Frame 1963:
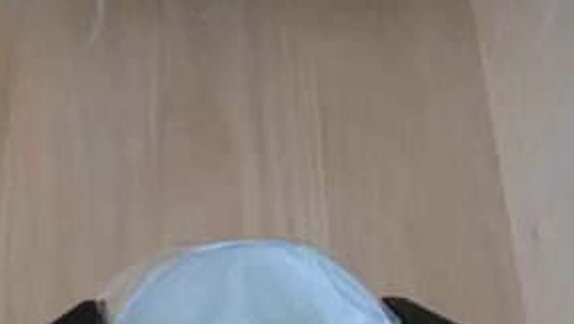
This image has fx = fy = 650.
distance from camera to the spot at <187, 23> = 20.2 centimeters
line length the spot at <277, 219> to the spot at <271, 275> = 7.8 centimeters
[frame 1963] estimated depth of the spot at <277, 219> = 17.8 centimeters
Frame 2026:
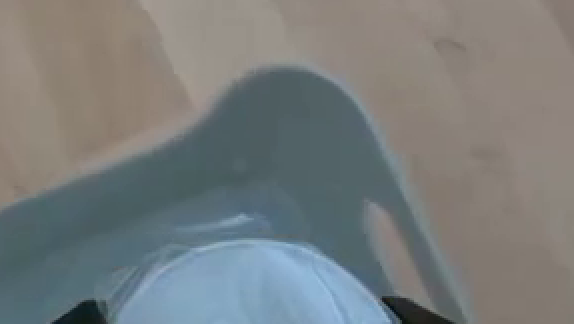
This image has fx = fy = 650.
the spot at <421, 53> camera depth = 25.8 centimeters
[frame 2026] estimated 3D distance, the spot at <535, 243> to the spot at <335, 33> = 10.4 centimeters
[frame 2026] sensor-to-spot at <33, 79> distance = 23.7 centimeters
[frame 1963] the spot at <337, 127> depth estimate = 19.0 centimeters
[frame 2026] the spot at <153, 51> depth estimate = 24.5 centimeters
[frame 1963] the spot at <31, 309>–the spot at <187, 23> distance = 9.9 centimeters
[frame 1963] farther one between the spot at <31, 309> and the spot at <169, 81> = the spot at <169, 81>
